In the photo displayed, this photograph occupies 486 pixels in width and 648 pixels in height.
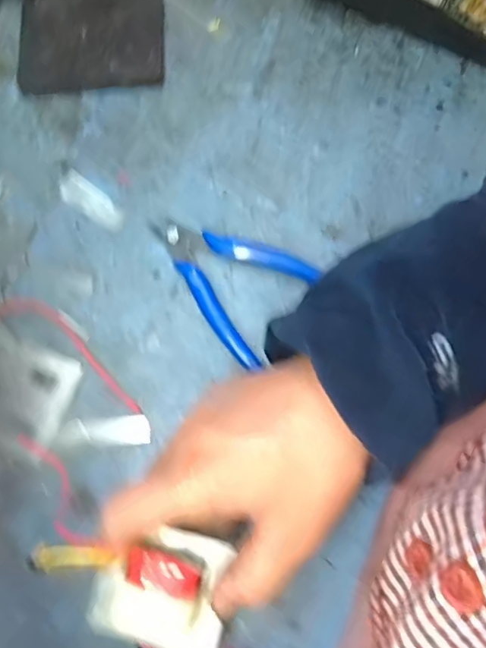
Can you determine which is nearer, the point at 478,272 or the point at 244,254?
the point at 478,272

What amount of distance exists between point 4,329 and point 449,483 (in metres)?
0.281

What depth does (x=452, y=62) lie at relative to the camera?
387mm

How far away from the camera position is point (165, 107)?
39.0 centimetres

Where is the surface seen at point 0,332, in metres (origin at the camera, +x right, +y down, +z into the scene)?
(-0.159, 0.006, 0.359)

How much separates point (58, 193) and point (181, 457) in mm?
219

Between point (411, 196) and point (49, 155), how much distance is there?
25.8cm

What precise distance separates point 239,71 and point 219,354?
0.210m

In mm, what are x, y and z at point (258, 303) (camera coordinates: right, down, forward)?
(10, -14, 364)

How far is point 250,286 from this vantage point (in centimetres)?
36.6

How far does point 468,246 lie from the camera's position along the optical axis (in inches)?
11.51

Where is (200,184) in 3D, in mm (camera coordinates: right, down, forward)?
(-30, -98, 379)

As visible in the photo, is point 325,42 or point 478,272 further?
point 325,42

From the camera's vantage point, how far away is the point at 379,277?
0.914ft

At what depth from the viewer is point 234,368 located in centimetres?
35.5

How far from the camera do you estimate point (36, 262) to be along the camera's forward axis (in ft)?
1.217

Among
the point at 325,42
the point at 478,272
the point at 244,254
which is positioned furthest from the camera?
the point at 325,42

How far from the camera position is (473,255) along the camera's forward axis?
0.948ft

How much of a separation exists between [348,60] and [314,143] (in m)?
0.072

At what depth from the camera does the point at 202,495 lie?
258 mm

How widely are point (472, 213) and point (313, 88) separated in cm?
16.0

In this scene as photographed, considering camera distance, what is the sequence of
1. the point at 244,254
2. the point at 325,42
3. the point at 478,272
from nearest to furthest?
the point at 478,272
the point at 244,254
the point at 325,42

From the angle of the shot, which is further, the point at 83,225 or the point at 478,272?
the point at 83,225
